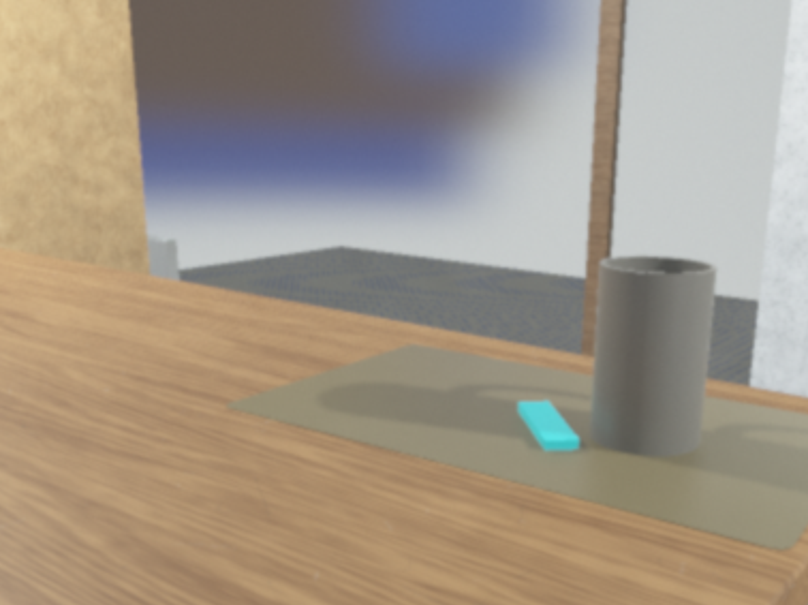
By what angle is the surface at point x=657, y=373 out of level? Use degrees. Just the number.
90
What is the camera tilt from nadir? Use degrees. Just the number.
79
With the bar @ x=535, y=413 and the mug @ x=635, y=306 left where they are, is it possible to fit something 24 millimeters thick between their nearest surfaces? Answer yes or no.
no
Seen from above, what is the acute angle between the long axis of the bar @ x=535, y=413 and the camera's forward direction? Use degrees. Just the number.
5
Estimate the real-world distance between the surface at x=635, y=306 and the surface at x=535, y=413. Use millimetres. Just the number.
107
